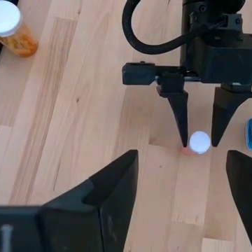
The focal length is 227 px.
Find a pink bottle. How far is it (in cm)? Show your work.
Location: (198, 143)
Edges: (189, 139), (206, 151)
Span in pixels = √((206 - 189)² + (151 - 139)²) = 21 px
Physical span ≈ 2.4 cm
Distance = focal length × physical span / span in pixels = 227 × 2.4 / 21 = 25.9 cm
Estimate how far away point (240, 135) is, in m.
0.35
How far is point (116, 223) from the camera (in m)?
0.07
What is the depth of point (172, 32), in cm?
37.3
